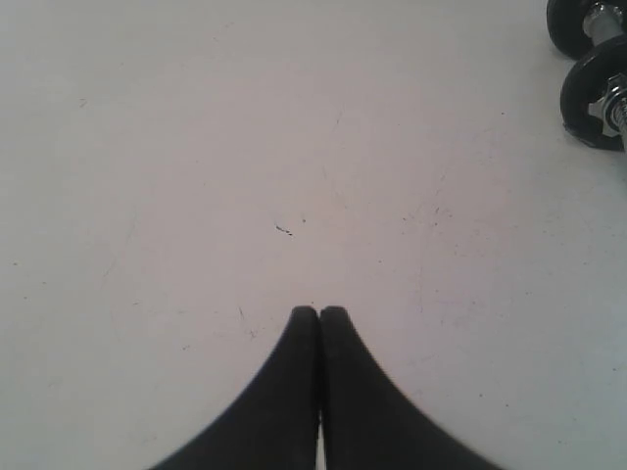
Q1. Estimate the distance between the camera and the spot at pixel <255, 247>. I need it in centimetres.
A1. Somewhere near 30.8 cm.

Q2. What distance separates the spot at pixel <18, 226> from the camera? I need it in centimetres.
A2. 32.1 cm, roughly.

Q3. Checking: how far is the spot at pixel <18, 226> from the spot at pixel <27, 259>? I need it in centimetres.
A3. I'd say 3.5 cm.

Q4. the depth at the spot at pixel <566, 58>? I need it in centimetres.
A4. It's 51.5 cm away.

Q5. Camera-to-spot at pixel <27, 259> range? I need it in centimetres.
A5. Roughly 29.9 cm.

Q6. Distance, the spot at pixel <255, 247> to the spot at pixel <566, 58>? I need it in centimetres.
A6. Straight line: 41.4 cm.

Q7. In three-dimensional space, how far apart are the spot at pixel <407, 384> and the spot at pixel <304, 216>? I need it in centimetres.
A7. Estimated: 13.2 cm.

